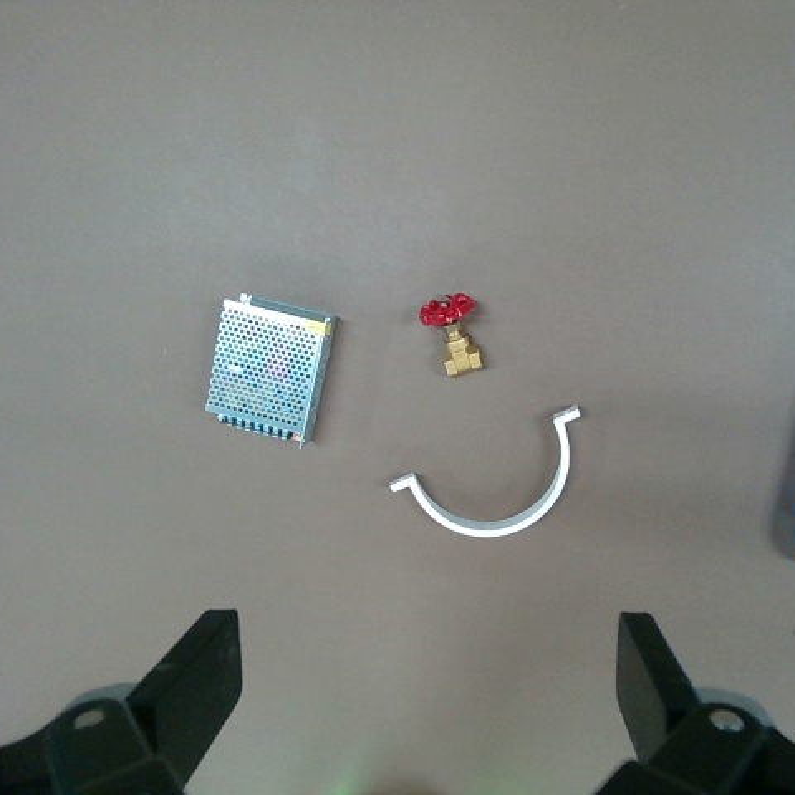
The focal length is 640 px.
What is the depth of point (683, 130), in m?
0.587
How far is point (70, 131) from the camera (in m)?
0.615
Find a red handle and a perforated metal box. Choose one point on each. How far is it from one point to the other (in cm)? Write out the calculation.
Red handle: at (448, 310), depth ≈ 58.4 cm
Perforated metal box: at (274, 346), depth ≈ 60.6 cm
Difference across the image ≈ 16.8 cm
Depth difference = 60.6 - 58.4 = 2.2 cm
Total distance = √(difference across the image² + depth difference²) = √(16.8² + 2.2²) = 16.9 cm
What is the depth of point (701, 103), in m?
0.582
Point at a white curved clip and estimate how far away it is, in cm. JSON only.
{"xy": [517, 522], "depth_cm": 63.3}
